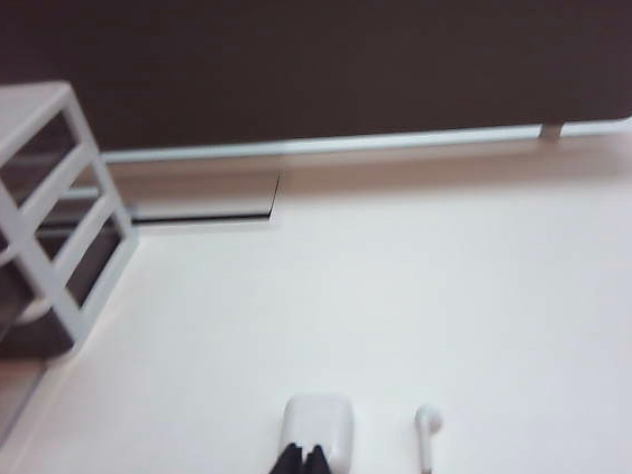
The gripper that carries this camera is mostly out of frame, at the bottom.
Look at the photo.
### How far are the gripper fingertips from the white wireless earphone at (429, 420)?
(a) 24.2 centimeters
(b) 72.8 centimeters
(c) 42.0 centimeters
(a)

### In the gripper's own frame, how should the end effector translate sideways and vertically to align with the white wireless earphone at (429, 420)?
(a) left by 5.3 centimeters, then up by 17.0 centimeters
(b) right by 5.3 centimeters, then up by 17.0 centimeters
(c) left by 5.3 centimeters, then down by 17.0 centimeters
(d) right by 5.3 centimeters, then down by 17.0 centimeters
(d)

